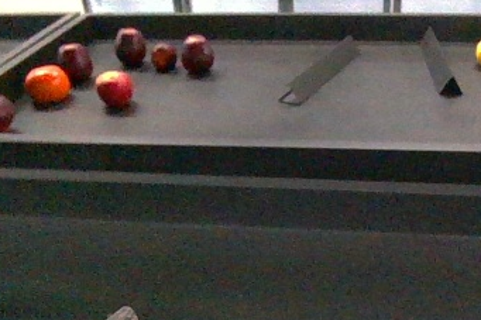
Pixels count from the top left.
Question: The red apple near (x=114, y=83) width?
(A) 2.8 in
(B) 5.0 in
Answer: (A)

Question: What's the camera's distance to the red apple near (x=114, y=83)?
(A) 9.7 in
(B) 45.2 in
(C) 21.0 in
(D) 4.5 in
Answer: (B)

